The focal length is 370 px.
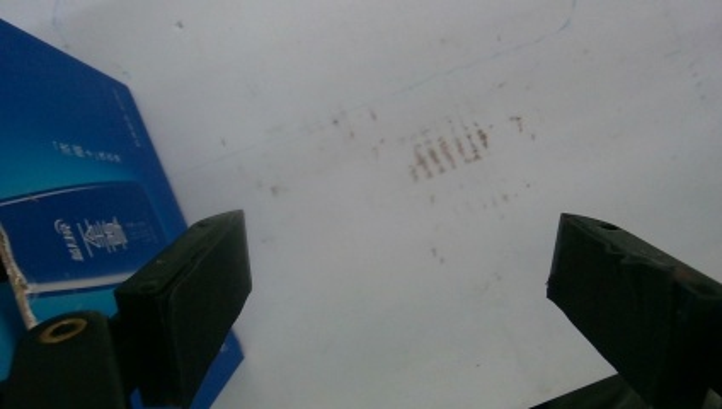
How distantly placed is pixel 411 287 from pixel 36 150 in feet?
0.86

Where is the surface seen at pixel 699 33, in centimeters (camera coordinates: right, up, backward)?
(29.2, 14.9, -31.9)

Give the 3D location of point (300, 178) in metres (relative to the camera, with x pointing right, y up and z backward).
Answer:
(-0.051, 0.023, -0.311)

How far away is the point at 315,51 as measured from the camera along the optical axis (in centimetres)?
30.7

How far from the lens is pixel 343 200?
1.026ft

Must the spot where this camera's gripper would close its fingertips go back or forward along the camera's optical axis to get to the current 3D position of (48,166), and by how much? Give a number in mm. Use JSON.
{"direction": "forward", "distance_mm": 68}

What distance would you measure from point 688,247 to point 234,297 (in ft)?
1.31

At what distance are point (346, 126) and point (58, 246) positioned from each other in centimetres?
20.8

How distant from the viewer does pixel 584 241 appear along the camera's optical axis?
0.08 meters

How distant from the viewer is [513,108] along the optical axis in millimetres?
315

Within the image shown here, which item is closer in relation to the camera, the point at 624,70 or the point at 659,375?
the point at 659,375

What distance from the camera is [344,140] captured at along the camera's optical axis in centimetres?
31.1

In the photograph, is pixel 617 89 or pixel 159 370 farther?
pixel 617 89

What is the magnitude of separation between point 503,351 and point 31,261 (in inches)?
13.00

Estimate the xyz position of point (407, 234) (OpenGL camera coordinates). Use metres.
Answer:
(0.040, -0.025, -0.316)

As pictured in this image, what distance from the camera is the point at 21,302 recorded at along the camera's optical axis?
0.474ft

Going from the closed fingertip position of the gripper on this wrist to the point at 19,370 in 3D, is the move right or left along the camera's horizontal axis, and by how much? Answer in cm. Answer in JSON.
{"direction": "left", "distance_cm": 5.7}

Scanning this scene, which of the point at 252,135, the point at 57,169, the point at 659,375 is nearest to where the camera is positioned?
the point at 659,375

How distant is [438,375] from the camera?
0.32 metres

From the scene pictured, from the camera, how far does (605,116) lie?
319 mm

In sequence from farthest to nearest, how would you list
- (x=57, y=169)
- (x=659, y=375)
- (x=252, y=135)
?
(x=252, y=135)
(x=57, y=169)
(x=659, y=375)

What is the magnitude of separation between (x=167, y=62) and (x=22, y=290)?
0.723 ft

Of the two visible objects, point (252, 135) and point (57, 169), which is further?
point (252, 135)

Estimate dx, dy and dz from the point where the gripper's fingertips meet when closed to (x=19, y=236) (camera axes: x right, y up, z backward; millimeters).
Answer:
(-151, -5, -38)

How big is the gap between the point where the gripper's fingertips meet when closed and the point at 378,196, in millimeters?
201

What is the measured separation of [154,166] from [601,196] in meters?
0.38

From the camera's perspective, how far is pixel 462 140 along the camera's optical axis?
0.32 m
